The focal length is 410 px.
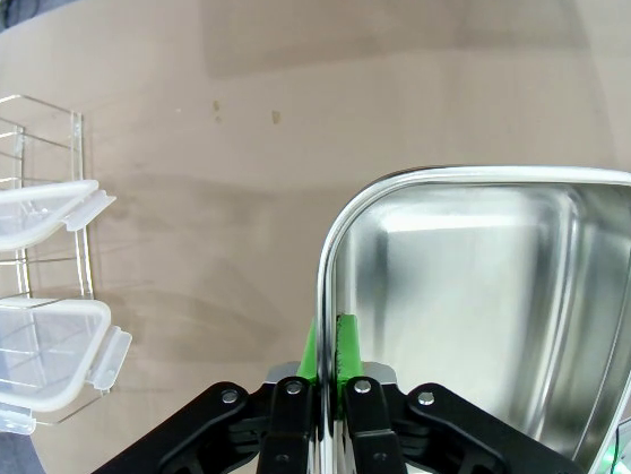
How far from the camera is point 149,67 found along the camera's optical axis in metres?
0.368

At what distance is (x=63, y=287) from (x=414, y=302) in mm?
365

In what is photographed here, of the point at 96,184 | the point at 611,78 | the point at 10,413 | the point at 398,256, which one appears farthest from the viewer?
the point at 611,78

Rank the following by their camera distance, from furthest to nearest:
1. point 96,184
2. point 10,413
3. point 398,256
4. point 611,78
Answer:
point 611,78, point 96,184, point 10,413, point 398,256

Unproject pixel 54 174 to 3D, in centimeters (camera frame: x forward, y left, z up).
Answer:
(37.4, 27.9, 6.5)

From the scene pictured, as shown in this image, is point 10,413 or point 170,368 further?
point 170,368

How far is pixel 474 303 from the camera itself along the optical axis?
204mm

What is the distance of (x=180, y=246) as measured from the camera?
0.375 meters

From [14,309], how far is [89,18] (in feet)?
1.072

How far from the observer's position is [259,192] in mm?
372

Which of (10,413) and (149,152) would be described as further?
(149,152)

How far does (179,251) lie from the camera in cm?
37.6

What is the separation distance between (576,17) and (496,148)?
0.693 ft

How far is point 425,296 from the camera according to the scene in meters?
0.202

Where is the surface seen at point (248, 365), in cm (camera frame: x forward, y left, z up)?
(38.0, 6.5, -12.5)

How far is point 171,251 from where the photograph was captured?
37.6 cm

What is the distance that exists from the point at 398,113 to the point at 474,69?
0.095m

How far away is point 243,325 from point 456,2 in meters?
0.391

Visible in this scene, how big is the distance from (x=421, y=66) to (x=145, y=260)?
0.328 metres

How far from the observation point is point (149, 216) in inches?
14.75

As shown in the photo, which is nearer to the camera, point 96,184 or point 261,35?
point 96,184

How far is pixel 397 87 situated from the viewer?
0.365 meters

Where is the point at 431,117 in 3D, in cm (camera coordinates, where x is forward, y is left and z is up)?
(36.6, -11.0, 11.3)
